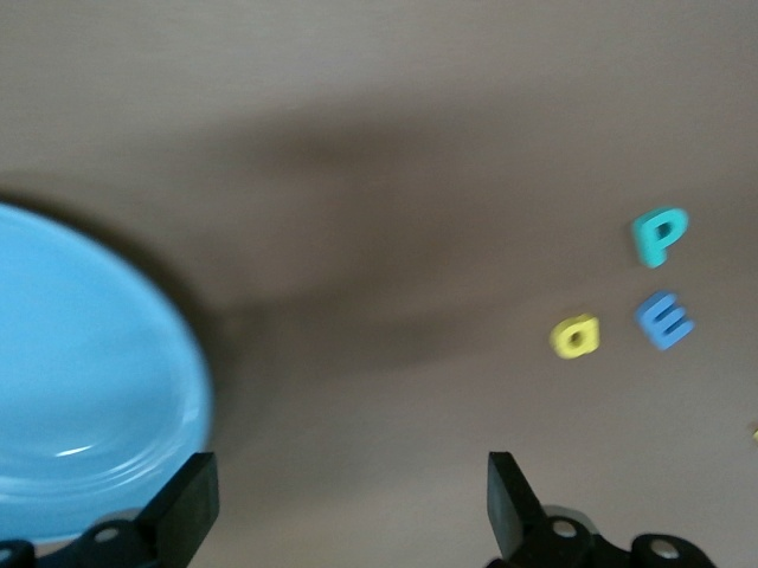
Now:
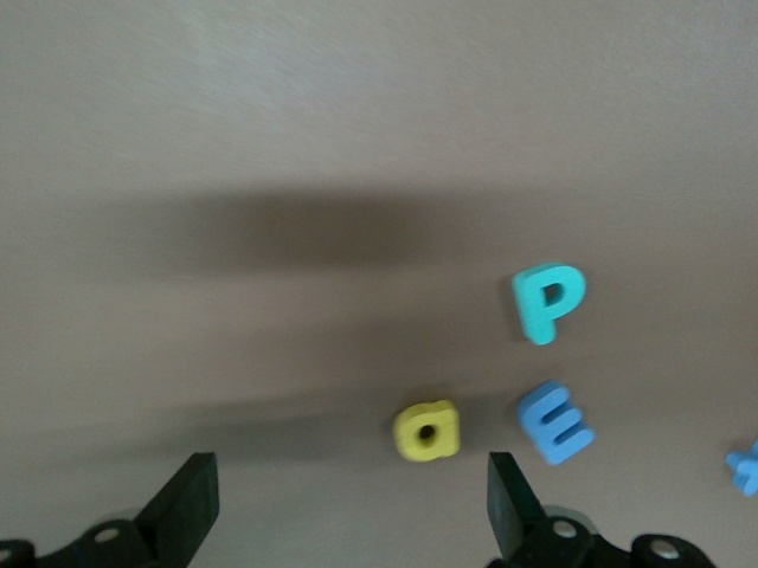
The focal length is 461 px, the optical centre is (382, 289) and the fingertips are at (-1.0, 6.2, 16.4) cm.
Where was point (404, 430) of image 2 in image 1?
[559, 338]
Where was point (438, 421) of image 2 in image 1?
[584, 328]
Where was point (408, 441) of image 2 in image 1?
[561, 345]
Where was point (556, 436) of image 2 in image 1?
[665, 329]
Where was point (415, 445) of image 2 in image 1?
[567, 347]
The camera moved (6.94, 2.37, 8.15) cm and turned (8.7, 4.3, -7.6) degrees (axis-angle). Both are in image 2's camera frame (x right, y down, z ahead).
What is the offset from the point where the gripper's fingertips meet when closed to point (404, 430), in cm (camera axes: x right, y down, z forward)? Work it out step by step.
In image 1: (559, 338)
Lens distortion: small
With the camera's turn undone = (559, 338) rotated by (-8.7, -4.3, 7.6) degrees = (513, 429)
Shift in x = 513 - 404 = 109 px
Pixels from centre = 513 - 382 = 131 px
Depth = (focal length * move right - pixels from centre * move ahead) / shift = (461 * 6.94 - 131 * 8.15) / 109 = (3199.34 - 1067.65) / 109 = 2131.69 / 109 = 19.6 cm
Right of the camera = (x - centre x) * depth / focal length = (404 - 382) * 19.6 / 461 = 0.9 cm
Down from the camera = (y - centre y) * depth / focal length = (430 - 289) * 19.6 / 461 = 6.0 cm
Offset = (right, down, depth) - fingertips = (0.9, 6.0, 19.6) - (-1.0, 6.2, 16.4) = (1.9, -0.2, 3.2) cm
Between the fingers? no
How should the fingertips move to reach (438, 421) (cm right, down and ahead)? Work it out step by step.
In image 1: (584, 328)
Lens distortion: small
With the camera's turn undone = (584, 328) rotated by (-8.7, -4.3, 7.6) degrees = (538, 422)
Shift in x = 538 - 438 = 100 px
Pixels from centre = 538 - 382 = 156 px
Depth = (focal length * move right - pixels from centre * move ahead) / shift = (461 * 6.94 - 156 * 8.15) / 100 = (3199.34 - 1271.4) / 100 = 1927.94 / 100 = 19.3 cm
Right of the camera = (x - centre x) * depth / focal length = (438 - 382) * 19.3 / 461 = 2.3 cm
Down from the camera = (y - centre y) * depth / focal length = (421 - 289) * 19.3 / 461 = 5.5 cm
Offset = (right, down, depth) - fingertips = (2.3, 5.5, 19.3) - (-1.0, 6.2, 16.4) = (3.3, -0.7, 2.9) cm
Between the fingers? no
